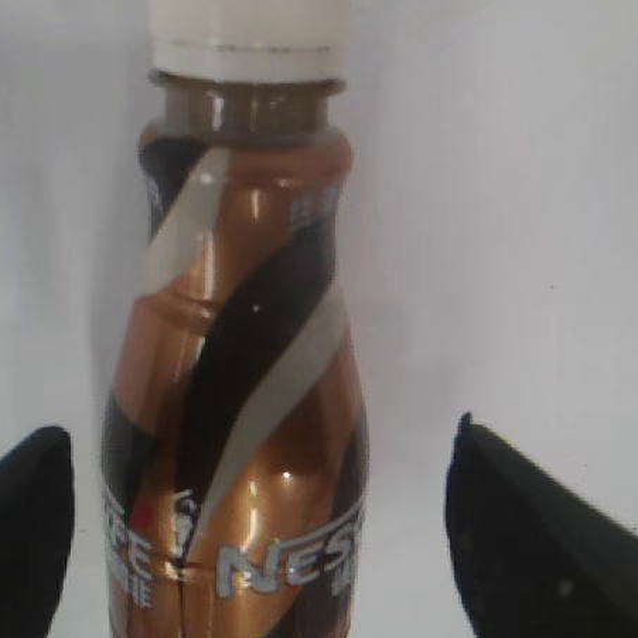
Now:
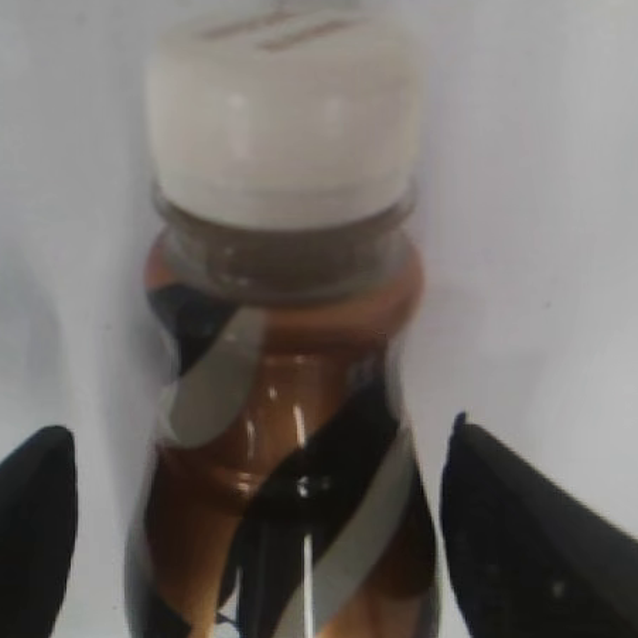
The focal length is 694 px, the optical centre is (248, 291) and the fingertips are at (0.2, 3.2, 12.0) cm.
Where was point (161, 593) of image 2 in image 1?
[135, 422]
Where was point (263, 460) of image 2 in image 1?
[221, 289]
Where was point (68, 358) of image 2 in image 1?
[66, 261]
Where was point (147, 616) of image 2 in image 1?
[128, 449]
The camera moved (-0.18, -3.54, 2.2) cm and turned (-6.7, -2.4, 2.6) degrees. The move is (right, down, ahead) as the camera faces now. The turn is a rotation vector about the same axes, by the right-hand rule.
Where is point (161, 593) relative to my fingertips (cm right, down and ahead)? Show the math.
In image 1: (135, 422)
Lens distortion: small
Corrected for the turn = (135, 422) rotated by (6.7, 2.4, -2.6) degrees = (170, 343)
Disparity in y = 343 - 593 = -250 px
Pixels from centre = 343 - 291 = 52 px
Depth = (focal length · move down - pixels from centre · move ahead) / disparity = (694 · (-3.54) - 52 · 2.2) / (-250) = (-2456.76 - 114.4) / (-250) = -2571.16 / (-250) = 10.3 cm
Right of the camera = (x - centre x) · depth / focal length = (161 - 248) · 10.3 / 694 = -1.3 cm
Down from the camera = (y - centre y) · depth / focal length = (593 - 291) · 10.3 / 694 = 4.5 cm
From the fingertips = (right, down, depth) - fingertips = (-1.3, 4.5, 10.3) - (0.2, 3.2, 12.0) = (-1.5, 1.3, -1.7) cm
Between the fingers? yes
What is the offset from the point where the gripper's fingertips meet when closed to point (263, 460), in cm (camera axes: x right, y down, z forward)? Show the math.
In image 1: (221, 289)
Lens distortion: small
Corrected for the turn = (221, 289) rotated by (6.7, 2.4, -2.6) degrees = (248, 208)
Disparity in y = 208 - 460 = -252 px
Pixels from centre = 208 - 291 = -83 px
Depth = (focal length · move down - pixels from centre · move ahead) / disparity = (694 · (-3.54) - (-83) · 2.2) / (-252) = (-2456.76 - (-182.6)) / (-252) = -2274.16 / (-252) = 9.0 cm
Right of the camera = (x - centre x) · depth / focal length = (263 - 248) · 9.0 / 694 = 0.2 cm
Down from the camera = (y - centre y) · depth / focal length = (460 - 291) · 9.0 / 694 = 2.2 cm
From the fingertips = (right, down, depth) - fingertips = (0.2, 2.2, 9.0) - (0.2, 3.2, 12.0) = (0.0, -1.0, -3.0) cm
Between the fingers? no
